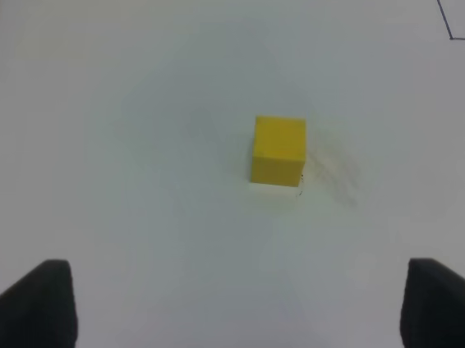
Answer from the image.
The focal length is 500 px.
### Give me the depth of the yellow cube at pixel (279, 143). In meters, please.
0.378 m.

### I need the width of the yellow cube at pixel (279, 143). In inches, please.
1.6 in.

